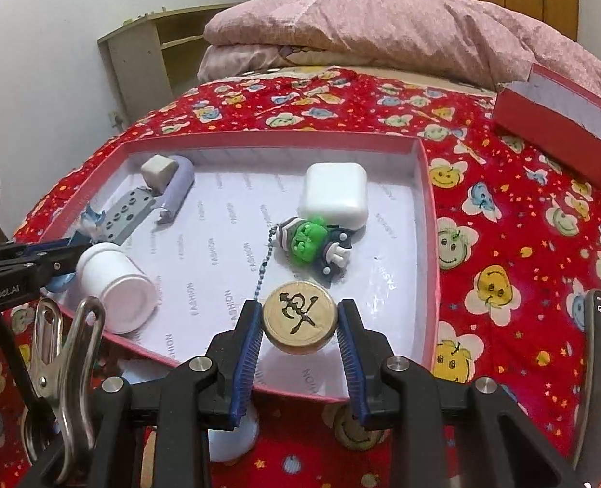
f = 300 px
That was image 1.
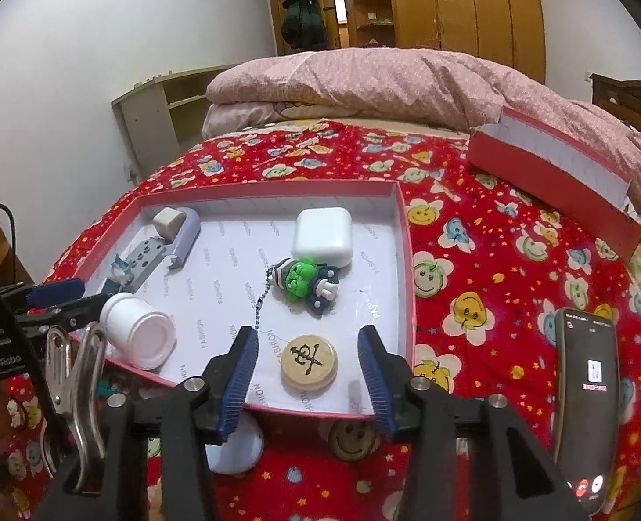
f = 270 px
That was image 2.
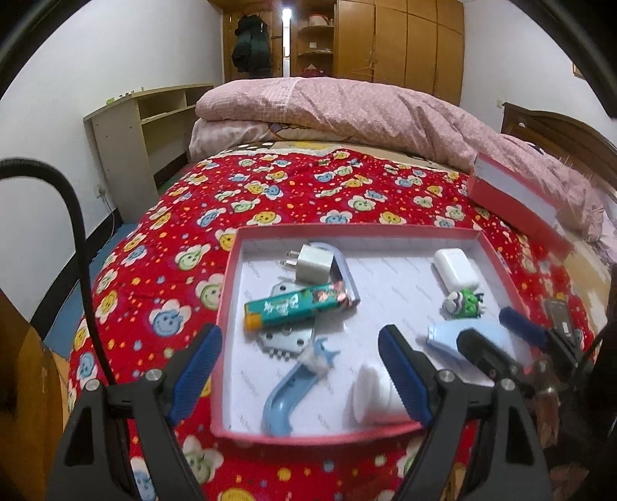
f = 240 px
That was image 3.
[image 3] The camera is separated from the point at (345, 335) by 17.8 centimeters.
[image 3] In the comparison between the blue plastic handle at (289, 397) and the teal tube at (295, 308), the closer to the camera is the blue plastic handle.
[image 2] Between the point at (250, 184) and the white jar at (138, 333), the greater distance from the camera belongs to the point at (250, 184).
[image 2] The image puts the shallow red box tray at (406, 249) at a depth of 16.7 centimeters.
